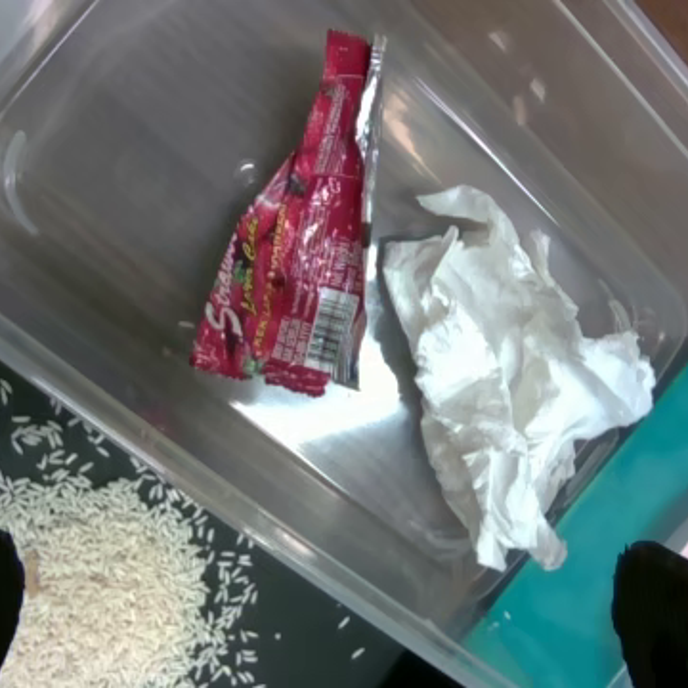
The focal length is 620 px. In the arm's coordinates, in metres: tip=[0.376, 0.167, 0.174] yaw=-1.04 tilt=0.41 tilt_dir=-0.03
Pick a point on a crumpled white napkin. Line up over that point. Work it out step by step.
Crumpled white napkin: at (511, 383)
Spot straight below the gripper: (223, 378)
Error right in the picture ≈ 0.116 m
Error up in the picture ≈ 0.000 m
Picture right, in the arm's axes = (cos(yaw), sin(yaw)) = (cos(-1.04), sin(-1.04)) = (0.506, -0.862)
Picture up, in the arm's axes = (-sin(yaw), cos(yaw)) = (0.862, 0.506)
Move = error right · picture right + error up · picture up = 0.116 · (0.506, -0.862) + 0.000 · (0.862, 0.506) = (0.059, -0.100) m
New position = tip + move = (0.376, 0.167) + (0.059, -0.100) = (0.435, 0.067) m
Length of the move = √(0.059² + (-0.100)²) = 0.116 m
Already lined up (within 0.02 m)? 0.116 ≥ 0.02, so no
